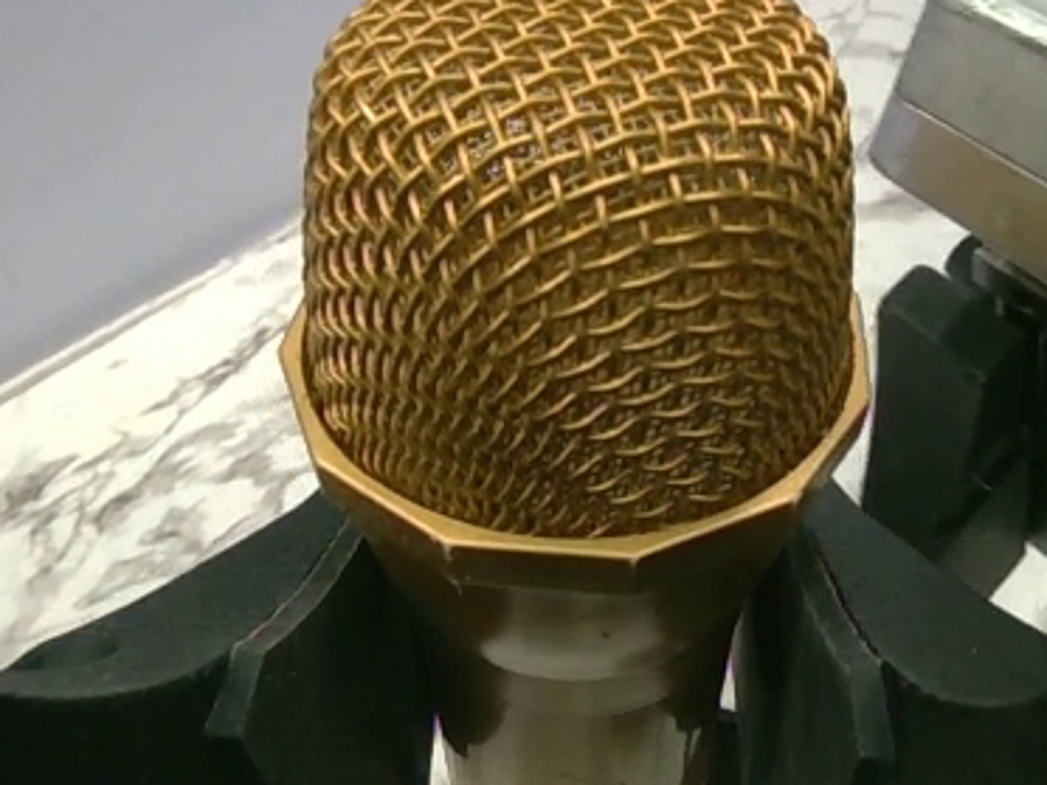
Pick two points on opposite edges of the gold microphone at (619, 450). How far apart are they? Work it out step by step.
Physical span ≈ 4.3 cm
Opposite edges: (319, 472), (852, 434)
Span in pixels = sqrt((852 - 319)^2 + (472 - 434)^2) = 534 px
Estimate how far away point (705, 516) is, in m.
0.09
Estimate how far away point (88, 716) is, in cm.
4.5
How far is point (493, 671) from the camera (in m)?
0.10
